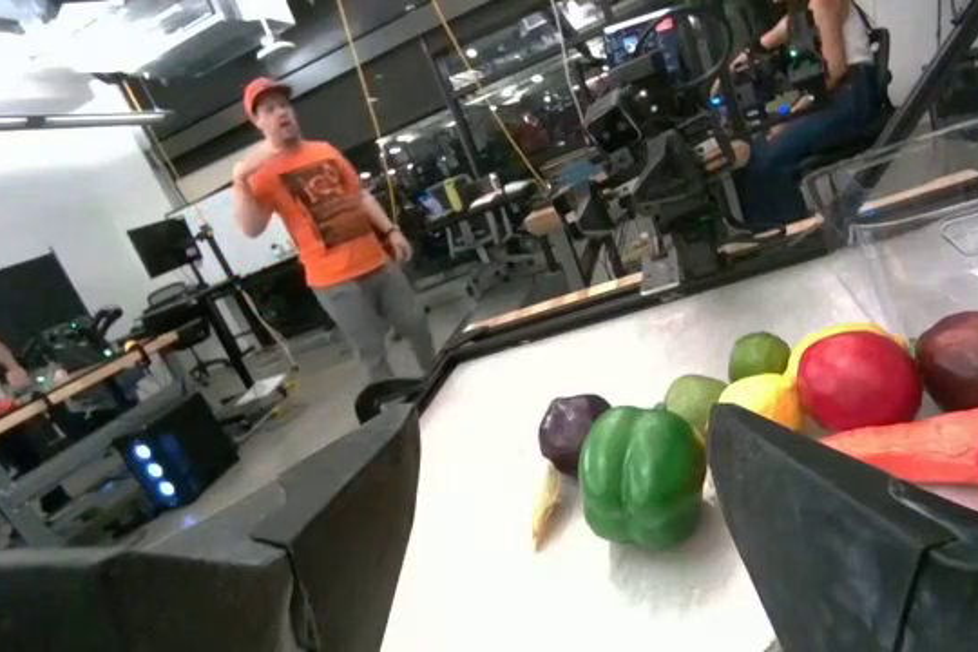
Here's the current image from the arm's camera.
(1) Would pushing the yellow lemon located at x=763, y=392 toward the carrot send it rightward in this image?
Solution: yes
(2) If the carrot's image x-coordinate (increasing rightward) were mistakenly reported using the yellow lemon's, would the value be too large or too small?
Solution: too small
